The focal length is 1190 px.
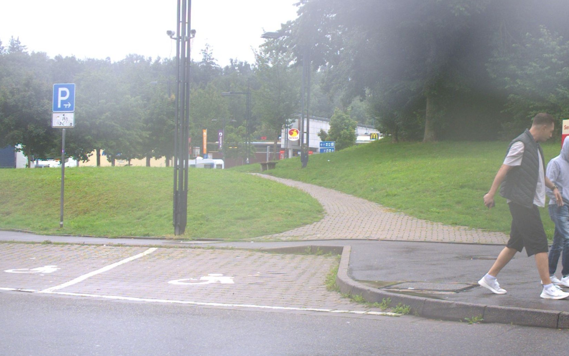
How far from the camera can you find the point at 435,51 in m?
48.5

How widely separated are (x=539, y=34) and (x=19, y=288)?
99.3 ft

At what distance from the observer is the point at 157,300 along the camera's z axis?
1388cm

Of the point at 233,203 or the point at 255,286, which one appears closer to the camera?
the point at 255,286

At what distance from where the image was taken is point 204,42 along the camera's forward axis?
76.1 ft

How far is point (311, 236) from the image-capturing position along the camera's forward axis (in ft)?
73.5

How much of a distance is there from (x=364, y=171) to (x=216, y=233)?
53.3 feet

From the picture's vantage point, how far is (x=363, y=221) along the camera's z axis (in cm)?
2429

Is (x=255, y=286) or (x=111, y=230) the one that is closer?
(x=255, y=286)

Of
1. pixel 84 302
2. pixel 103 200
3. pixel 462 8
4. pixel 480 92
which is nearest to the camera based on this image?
pixel 84 302

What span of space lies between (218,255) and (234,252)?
1.36 ft

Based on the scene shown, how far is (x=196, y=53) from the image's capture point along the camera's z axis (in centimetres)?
2332

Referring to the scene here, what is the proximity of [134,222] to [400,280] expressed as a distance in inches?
496

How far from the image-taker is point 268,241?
71.2ft

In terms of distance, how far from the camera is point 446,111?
4616cm

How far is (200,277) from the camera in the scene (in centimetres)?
1629

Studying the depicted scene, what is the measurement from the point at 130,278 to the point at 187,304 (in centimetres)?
318

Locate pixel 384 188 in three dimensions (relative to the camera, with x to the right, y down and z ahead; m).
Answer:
(2.76, 0.28, 32.73)

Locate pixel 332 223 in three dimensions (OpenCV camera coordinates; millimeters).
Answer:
(969, 919, 24195)

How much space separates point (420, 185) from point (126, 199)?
806 centimetres

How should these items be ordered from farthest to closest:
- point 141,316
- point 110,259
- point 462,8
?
point 462,8 → point 110,259 → point 141,316

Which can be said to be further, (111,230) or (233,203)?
(233,203)

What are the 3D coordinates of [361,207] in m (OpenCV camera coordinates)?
(1.81, 0.69, 27.72)
